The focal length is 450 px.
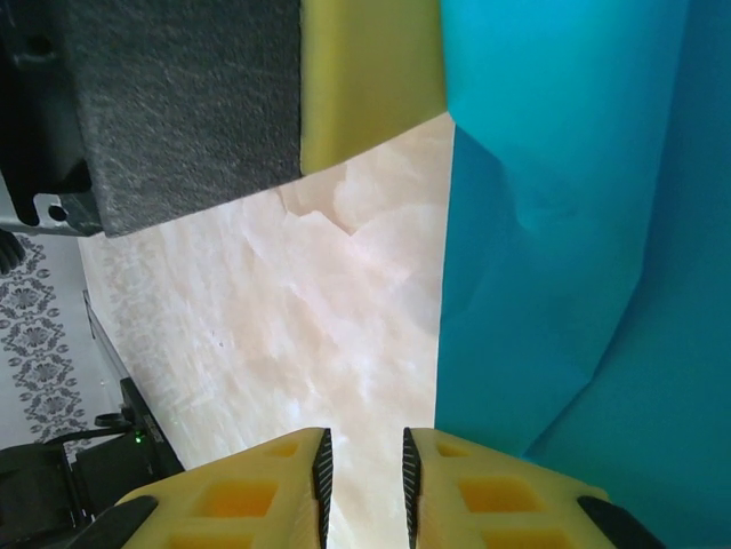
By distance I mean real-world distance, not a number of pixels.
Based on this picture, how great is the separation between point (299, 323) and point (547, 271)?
0.099 meters

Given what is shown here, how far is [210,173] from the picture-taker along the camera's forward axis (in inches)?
2.55

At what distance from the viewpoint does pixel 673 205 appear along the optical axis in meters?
0.065

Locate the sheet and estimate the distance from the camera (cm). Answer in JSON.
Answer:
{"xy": [571, 229], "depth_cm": 7.6}

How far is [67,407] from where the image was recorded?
677mm

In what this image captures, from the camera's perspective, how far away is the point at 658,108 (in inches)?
2.50

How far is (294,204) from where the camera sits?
14.6 cm

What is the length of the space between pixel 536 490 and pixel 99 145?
7.9cm

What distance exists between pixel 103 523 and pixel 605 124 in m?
0.091

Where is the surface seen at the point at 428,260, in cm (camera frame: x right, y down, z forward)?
(1.5, -0.5, 10.6)

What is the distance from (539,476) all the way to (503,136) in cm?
5.6

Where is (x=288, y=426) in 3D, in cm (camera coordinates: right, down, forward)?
(-3.3, 6.2, 19.0)

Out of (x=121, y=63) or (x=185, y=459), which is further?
(x=185, y=459)

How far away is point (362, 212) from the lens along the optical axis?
12.1 cm

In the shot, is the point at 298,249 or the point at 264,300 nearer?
the point at 298,249

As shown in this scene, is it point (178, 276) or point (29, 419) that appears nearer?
point (178, 276)

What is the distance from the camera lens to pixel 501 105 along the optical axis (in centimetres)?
7.5

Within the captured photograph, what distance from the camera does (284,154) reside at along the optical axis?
0.210 ft
